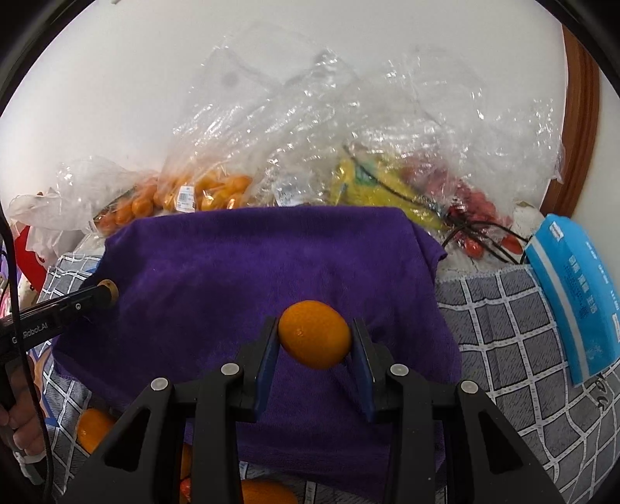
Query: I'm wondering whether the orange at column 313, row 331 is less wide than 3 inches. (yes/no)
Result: Yes
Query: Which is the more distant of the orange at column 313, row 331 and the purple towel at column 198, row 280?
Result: purple towel
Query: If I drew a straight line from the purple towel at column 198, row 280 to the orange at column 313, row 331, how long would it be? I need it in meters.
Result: 0.156
